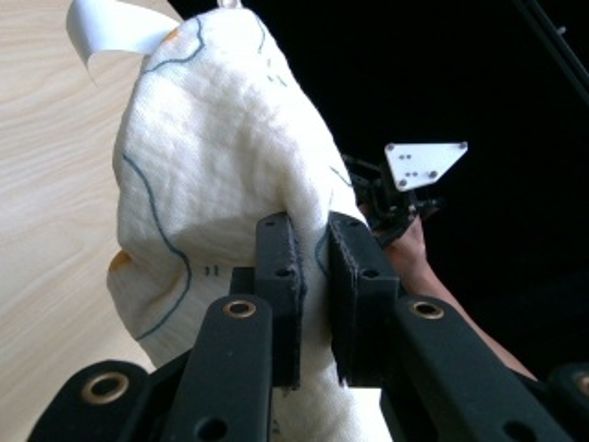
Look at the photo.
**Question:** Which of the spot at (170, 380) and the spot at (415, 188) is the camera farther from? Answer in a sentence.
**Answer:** The spot at (415, 188) is more distant.

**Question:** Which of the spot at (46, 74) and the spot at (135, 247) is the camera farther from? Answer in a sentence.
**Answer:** The spot at (46, 74) is more distant.

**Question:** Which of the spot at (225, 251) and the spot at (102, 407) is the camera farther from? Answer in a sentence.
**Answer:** The spot at (225, 251) is more distant.

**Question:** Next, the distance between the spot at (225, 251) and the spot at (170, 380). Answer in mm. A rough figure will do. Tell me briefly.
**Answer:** approx 53 mm

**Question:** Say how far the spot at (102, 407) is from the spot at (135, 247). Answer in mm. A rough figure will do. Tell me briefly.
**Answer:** 69 mm or so.

